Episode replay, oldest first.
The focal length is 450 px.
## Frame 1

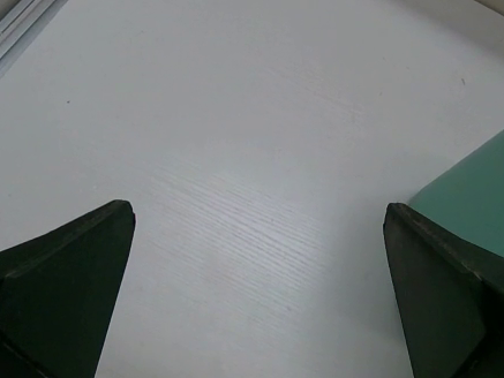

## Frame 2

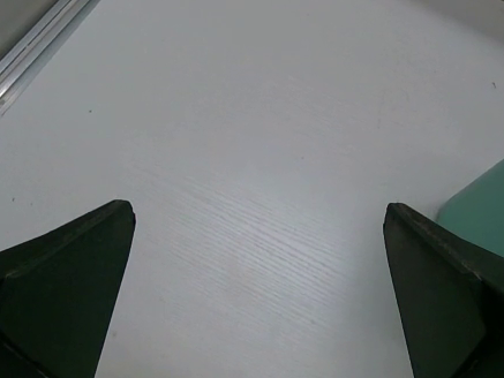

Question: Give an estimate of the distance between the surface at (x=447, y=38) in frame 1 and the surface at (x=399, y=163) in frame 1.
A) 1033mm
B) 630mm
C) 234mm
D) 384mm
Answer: C) 234mm

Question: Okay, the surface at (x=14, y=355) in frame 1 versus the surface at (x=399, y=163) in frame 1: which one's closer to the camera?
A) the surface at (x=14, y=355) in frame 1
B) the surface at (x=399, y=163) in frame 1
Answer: A) the surface at (x=14, y=355) in frame 1

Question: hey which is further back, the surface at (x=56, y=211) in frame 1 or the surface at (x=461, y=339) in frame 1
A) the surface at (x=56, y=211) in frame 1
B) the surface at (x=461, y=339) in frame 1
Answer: A) the surface at (x=56, y=211) in frame 1

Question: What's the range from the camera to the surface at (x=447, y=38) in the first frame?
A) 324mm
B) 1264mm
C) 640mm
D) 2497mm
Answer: C) 640mm

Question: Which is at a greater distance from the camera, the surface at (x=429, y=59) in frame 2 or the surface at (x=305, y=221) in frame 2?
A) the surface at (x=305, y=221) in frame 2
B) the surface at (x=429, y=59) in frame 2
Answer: B) the surface at (x=429, y=59) in frame 2

